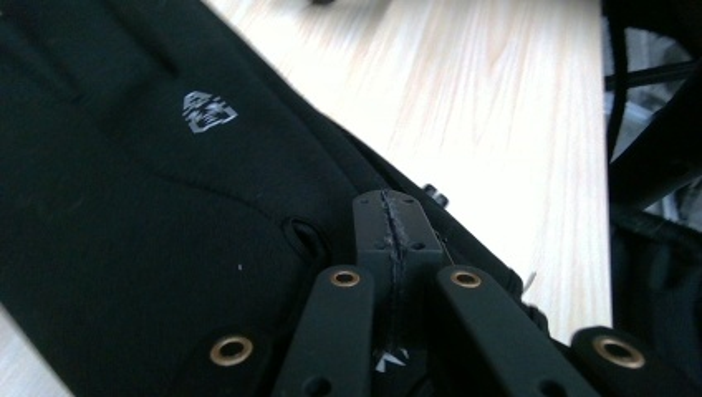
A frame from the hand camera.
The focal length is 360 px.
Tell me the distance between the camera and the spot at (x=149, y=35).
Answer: Depth: 138 millimetres.
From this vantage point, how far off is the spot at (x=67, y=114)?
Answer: The spot at (x=67, y=114) sits about 108 millimetres away.
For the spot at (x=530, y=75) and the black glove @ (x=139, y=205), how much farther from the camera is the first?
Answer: Estimated 97 millimetres.
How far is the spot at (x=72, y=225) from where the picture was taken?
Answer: Approximately 93 millimetres.
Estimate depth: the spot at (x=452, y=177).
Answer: I'd estimate 155 millimetres.
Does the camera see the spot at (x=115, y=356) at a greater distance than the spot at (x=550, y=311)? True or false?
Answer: False.
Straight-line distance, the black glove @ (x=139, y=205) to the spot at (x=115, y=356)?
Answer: The distance is about 38 millimetres.
